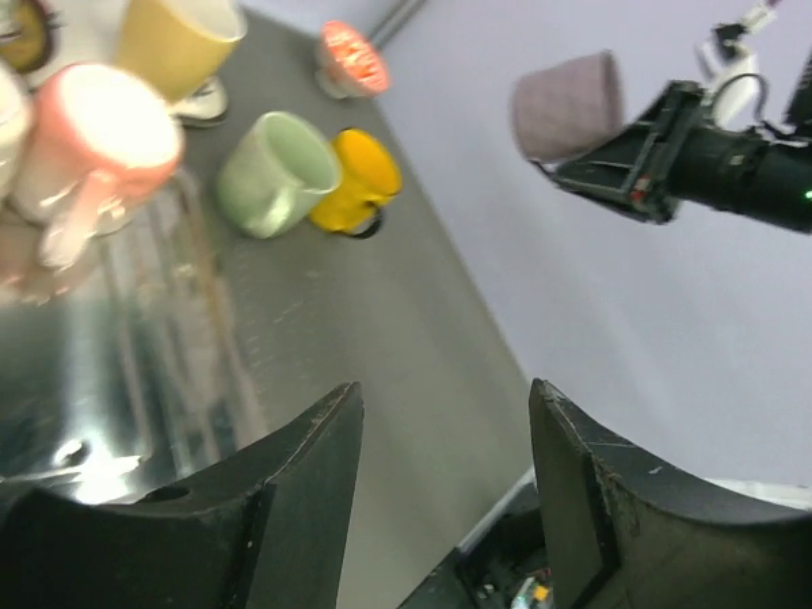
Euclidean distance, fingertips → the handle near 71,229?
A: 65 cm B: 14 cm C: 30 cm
C
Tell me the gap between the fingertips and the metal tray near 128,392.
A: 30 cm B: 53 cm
A
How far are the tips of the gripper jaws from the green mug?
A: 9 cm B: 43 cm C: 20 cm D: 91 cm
B
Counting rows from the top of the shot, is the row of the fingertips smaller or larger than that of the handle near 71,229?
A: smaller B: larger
B
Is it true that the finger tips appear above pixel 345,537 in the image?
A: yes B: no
A
